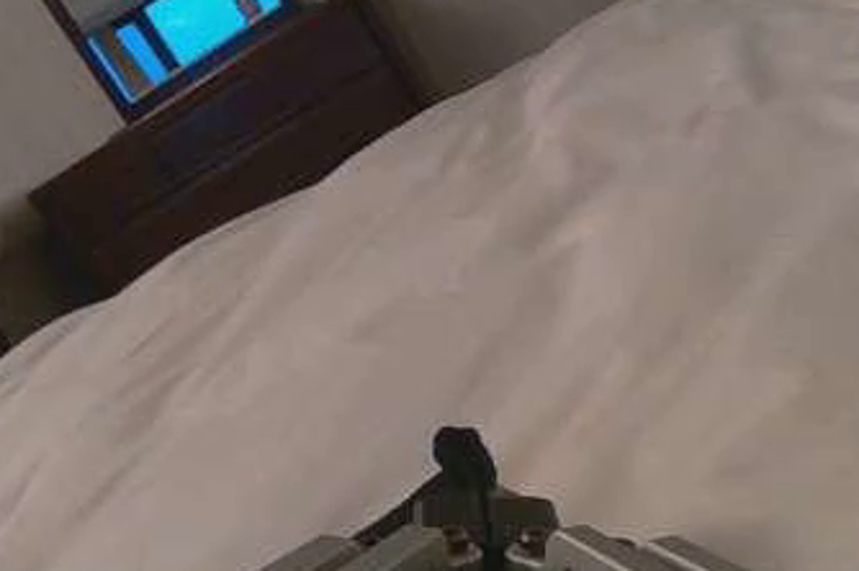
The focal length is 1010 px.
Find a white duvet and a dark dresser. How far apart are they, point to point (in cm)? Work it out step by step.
White duvet: pixel (844, 268), depth ≈ 31.9 cm
Dark dresser: pixel (263, 127), depth ≈ 284.7 cm
Gap across the image ≈ 74.3 cm
Depth gap = 284.7 - 31.9 = 252.8 cm
Total distance = √(gap across the image² + depth gap²) = √(74.3² + 252.8²) = 263.5 cm
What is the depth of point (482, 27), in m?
3.244
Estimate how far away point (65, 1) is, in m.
3.225
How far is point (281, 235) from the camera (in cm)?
102.8
